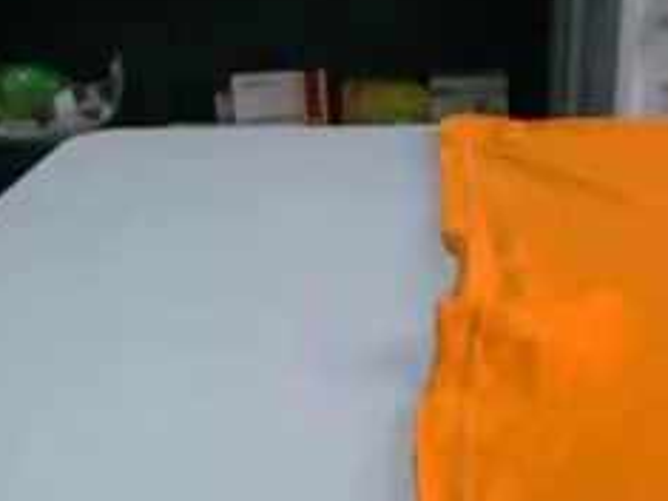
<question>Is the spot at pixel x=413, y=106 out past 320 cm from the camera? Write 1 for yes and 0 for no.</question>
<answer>0</answer>
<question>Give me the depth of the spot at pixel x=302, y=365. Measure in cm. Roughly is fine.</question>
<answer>35 cm.</answer>
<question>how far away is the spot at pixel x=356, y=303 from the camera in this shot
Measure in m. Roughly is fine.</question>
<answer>0.40 m.</answer>
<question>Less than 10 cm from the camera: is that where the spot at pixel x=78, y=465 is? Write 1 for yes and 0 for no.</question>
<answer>0</answer>
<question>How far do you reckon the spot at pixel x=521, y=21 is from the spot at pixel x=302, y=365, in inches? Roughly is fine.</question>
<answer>63 in.</answer>
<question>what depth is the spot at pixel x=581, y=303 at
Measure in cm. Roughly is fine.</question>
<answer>38 cm.</answer>
